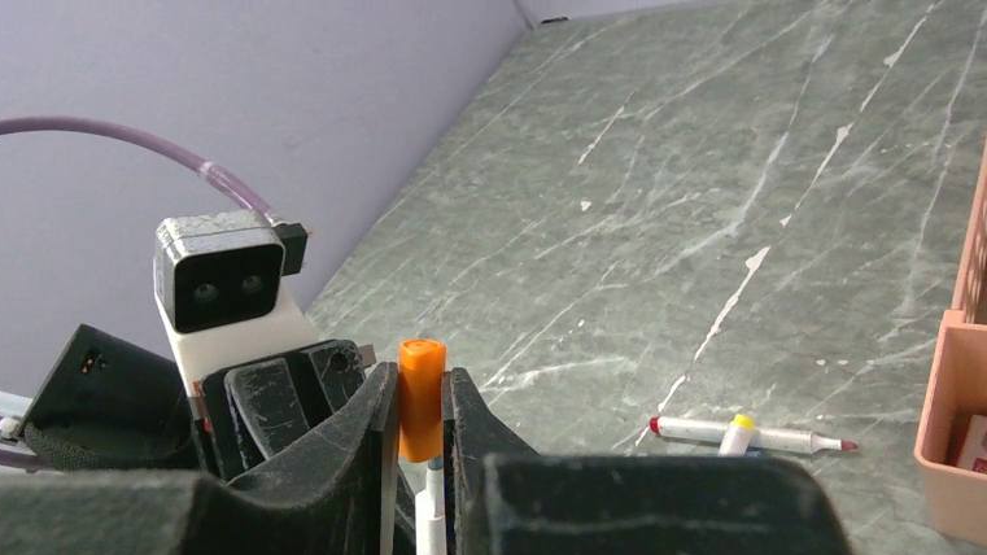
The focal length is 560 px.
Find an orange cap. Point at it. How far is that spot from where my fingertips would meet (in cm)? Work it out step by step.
Where the fingertips would meet: pixel (425, 379), depth ~ 14.9 cm
Orange cap: pixel (420, 396), depth ~ 14.2 cm
Ahead = object depth - fingertip depth = 14.2 - 14.9 = -0.7 cm
Right of the fingertips ~ -0.1 cm
Down from the fingertips ~ 0.3 cm
Distance = sqrt(ahead**2 + right**2 + down**2) = sqrt((-0.7)**2 + (-0.1)**2 + 0.3**2) = 0.8 cm
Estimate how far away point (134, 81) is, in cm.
60.3
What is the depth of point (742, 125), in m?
0.475
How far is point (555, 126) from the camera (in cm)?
64.5
